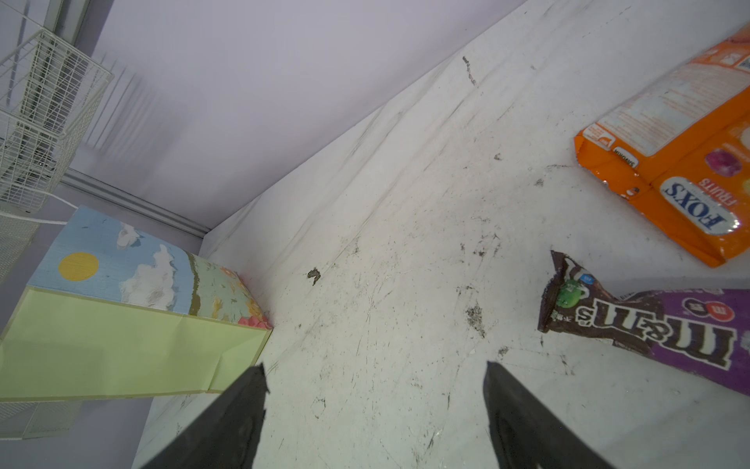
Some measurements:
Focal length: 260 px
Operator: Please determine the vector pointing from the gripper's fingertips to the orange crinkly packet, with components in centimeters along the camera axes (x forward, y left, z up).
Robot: (9.4, -21.5, 9.3)
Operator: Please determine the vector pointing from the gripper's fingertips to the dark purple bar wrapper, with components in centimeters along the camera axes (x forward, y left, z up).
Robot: (6.7, -17.2, -0.9)
